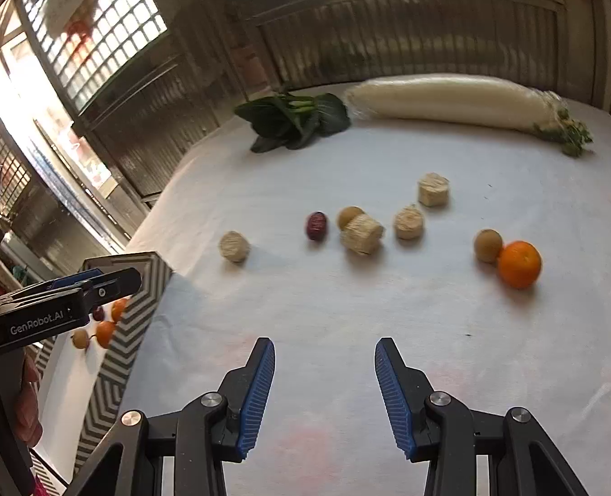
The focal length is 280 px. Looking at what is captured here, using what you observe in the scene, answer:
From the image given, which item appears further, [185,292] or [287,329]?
[185,292]

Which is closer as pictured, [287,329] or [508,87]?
[287,329]

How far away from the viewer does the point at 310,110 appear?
0.390 metres

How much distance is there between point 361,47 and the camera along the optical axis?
441mm

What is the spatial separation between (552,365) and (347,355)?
143 mm

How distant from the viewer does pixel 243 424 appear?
66 millimetres

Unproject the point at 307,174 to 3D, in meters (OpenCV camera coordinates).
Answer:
(0.002, -0.087, 0.325)

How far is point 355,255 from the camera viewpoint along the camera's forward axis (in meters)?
0.224

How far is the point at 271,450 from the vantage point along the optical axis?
5.65 inches

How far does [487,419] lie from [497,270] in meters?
0.147

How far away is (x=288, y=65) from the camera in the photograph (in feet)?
1.706

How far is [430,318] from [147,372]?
0.252 meters

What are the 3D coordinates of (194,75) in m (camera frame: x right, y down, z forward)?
(-0.284, -0.445, 0.571)

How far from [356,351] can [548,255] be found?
17.4 centimetres

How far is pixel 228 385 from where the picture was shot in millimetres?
82

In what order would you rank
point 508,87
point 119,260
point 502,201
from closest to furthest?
point 502,201
point 508,87
point 119,260

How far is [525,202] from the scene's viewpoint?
7.78 inches

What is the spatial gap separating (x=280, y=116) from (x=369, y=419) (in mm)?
402

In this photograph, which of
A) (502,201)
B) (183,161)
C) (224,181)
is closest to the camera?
(502,201)

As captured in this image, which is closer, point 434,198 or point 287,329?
point 287,329

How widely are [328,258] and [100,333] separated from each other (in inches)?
10.06

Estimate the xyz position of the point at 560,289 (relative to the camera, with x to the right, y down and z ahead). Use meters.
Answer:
(0.187, 0.025, 0.140)

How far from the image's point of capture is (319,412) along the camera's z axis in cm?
15.3
